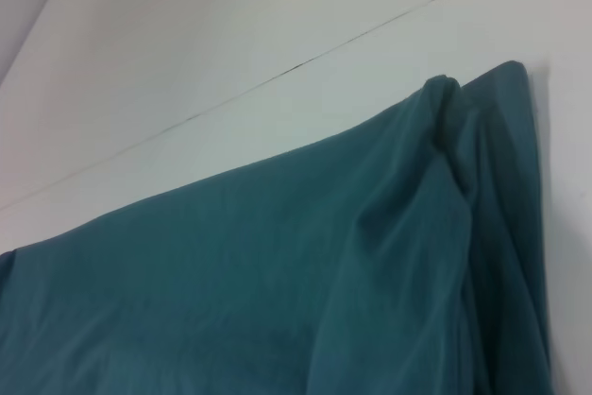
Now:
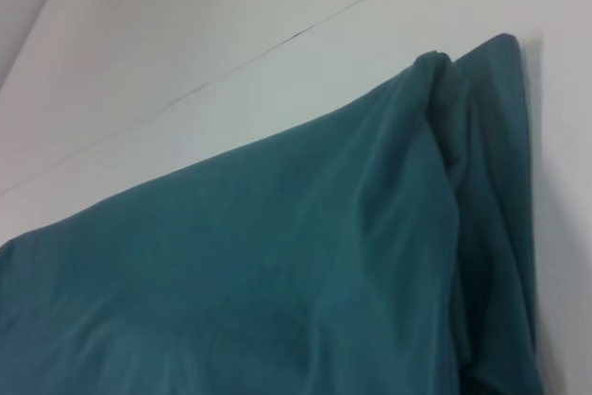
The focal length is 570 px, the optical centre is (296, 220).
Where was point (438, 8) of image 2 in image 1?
[442, 31]
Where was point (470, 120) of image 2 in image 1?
[478, 147]
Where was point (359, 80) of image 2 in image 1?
[361, 102]
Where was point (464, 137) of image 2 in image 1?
[472, 165]
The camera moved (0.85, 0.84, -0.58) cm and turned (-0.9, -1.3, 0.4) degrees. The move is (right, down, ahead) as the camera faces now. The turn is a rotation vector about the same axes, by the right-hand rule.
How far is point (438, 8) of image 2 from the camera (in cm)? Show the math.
In image 1: (442, 31)
Lens distortion: small
Without the rotation = (442, 31) rotated by (0.9, 1.3, -0.4) degrees = (455, 19)
Disparity in x = 455 − 438 = 17 px
Pixels from centre = 455 − 296 = 159 px
Depth = (focal length × move right − pixels from centre × move ahead) ÷ disparity = (570 × 0.85 − 159 × (-0.58)) ÷ 17 = (484.5 − (-92.22)) ÷ 17 = 576.72 ÷ 17 = 33.9 cm
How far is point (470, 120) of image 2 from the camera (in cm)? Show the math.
In image 1: (478, 147)
Lens distortion: small
Without the rotation = (478, 147) rotated by (0.9, 1.3, -0.4) degrees = (492, 136)
Disparity in x = 492 − 470 = 22 px
Pixels from centre = 492 − 296 = 196 px
Depth = (focal length × move right − pixels from centre × move ahead) ÷ disparity = (570 × 0.85 − 196 × (-0.58)) ÷ 22 = (484.5 − (-113.68)) ÷ 22 = 598.18 ÷ 22 = 27.2 cm
